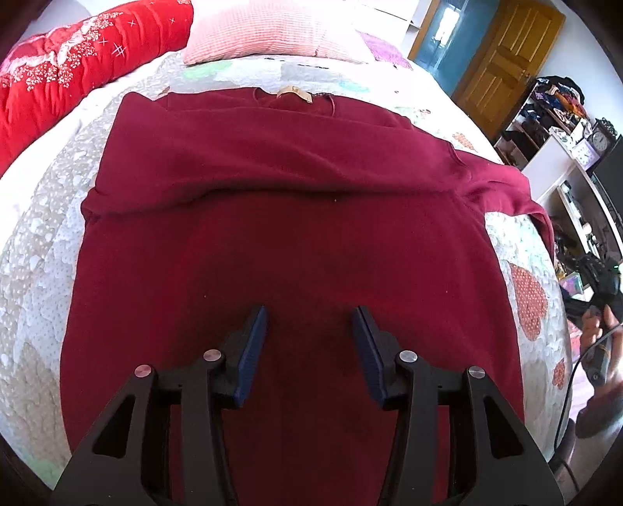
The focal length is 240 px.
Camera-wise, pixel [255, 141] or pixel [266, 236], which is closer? pixel [266, 236]
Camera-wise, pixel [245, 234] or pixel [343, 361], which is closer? pixel [343, 361]
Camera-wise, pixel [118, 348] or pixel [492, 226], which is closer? pixel [118, 348]
